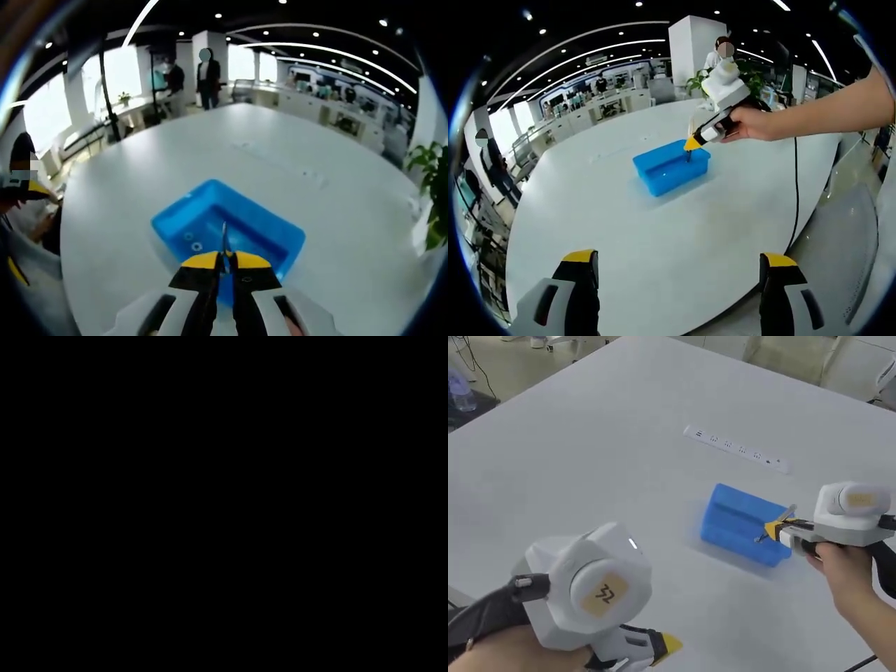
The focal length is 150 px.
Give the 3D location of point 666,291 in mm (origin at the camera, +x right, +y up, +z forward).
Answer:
(-22, -175, 188)

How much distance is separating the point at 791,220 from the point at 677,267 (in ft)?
0.861

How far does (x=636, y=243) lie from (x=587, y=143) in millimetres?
657

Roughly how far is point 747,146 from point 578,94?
4.837m

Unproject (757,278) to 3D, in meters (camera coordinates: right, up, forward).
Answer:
(0.128, -0.163, 0.184)

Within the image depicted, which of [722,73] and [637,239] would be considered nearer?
[722,73]

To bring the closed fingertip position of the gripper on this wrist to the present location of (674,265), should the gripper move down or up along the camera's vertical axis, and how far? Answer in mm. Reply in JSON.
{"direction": "down", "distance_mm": 83}

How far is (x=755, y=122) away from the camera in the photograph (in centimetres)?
21.9

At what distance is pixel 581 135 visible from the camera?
77.0 cm

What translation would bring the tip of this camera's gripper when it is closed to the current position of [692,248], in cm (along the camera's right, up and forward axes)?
(1.8, -6.2, 12.8)

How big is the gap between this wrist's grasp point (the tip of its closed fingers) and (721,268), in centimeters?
14.4

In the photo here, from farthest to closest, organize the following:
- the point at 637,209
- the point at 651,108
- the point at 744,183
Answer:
the point at 651,108 → the point at 744,183 → the point at 637,209

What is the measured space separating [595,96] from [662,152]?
14.014ft

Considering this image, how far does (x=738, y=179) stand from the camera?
36.5 cm

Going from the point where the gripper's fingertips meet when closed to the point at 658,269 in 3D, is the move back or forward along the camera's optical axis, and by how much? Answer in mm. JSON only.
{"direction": "forward", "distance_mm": 103}

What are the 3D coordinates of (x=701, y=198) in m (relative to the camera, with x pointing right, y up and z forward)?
(0.046, -0.039, 0.330)

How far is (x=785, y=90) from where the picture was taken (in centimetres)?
122.1

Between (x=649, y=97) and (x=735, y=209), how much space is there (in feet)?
7.822

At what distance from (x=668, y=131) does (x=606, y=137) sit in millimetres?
325

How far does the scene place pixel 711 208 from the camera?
0.308m

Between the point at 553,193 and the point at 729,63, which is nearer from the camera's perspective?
the point at 729,63

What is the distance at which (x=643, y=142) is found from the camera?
56.5 centimetres

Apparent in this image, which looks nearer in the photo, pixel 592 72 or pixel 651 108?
pixel 651 108

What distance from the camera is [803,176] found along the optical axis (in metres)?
0.348

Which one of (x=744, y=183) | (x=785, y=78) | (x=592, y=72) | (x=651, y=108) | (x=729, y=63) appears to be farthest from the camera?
(x=592, y=72)

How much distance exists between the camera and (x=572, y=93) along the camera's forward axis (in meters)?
2.978

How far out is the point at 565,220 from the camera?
30.1 centimetres
